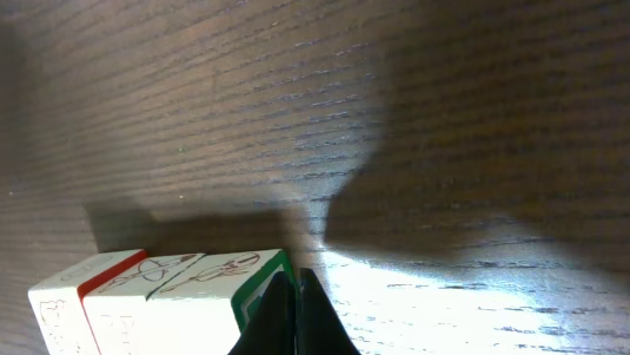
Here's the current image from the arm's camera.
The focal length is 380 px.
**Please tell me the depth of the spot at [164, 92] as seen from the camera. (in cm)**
The depth is 11.8 centimeters.

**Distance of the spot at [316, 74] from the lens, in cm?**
Around 9.8 centimeters.

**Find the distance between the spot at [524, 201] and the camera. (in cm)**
About 8.8 centimeters.

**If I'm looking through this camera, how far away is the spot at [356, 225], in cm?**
Looks like 10.5 centimeters.

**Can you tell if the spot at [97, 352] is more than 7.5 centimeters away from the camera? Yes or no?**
yes

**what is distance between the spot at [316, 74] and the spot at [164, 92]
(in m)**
It's about 0.052 meters.

